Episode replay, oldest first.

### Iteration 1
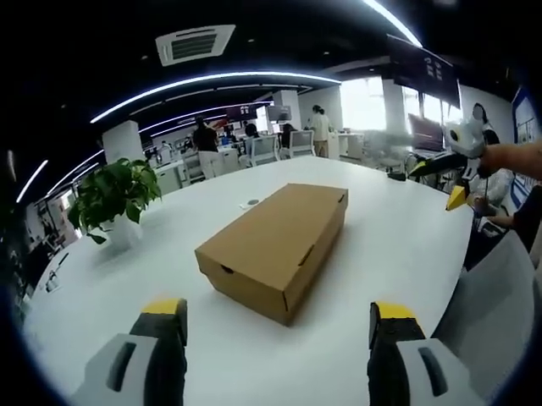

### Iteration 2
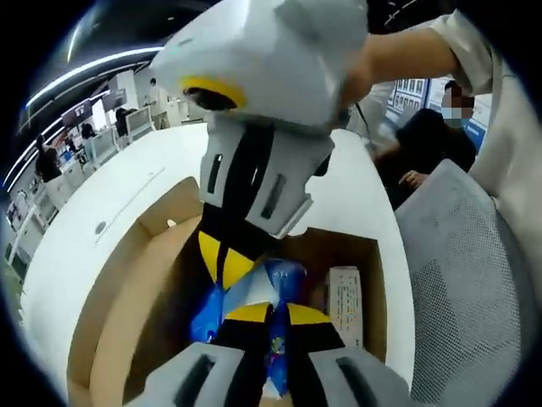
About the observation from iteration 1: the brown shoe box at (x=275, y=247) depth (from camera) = 231 millimeters
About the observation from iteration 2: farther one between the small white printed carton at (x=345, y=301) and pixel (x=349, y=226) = pixel (x=349, y=226)
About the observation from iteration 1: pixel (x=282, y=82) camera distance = 4205 millimeters
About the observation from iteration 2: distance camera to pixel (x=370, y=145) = 934 millimeters
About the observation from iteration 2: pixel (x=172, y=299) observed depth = 109 millimeters
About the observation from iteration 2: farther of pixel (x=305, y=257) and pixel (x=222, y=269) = pixel (x=305, y=257)
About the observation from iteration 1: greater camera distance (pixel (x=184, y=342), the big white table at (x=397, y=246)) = the big white table at (x=397, y=246)
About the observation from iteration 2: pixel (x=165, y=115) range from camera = 2439 millimeters
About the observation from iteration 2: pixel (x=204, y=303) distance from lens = 128 millimeters
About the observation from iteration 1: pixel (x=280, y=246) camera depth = 231 millimeters
